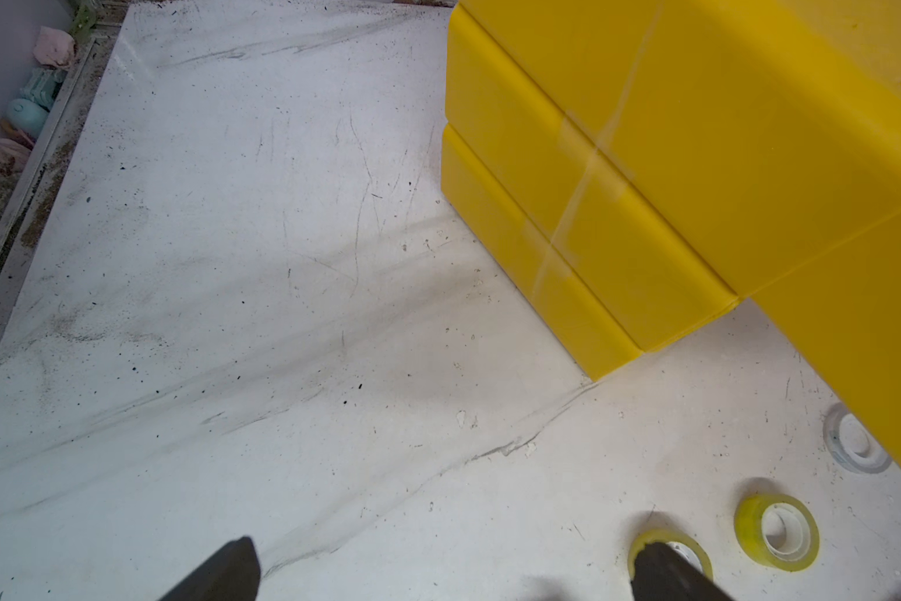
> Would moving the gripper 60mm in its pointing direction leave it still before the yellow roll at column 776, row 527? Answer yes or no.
yes
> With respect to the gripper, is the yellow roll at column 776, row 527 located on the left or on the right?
From what I can see, right.
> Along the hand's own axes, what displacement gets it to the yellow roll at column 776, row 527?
It's 237mm right, 153mm down and 135mm forward in the gripper's frame.
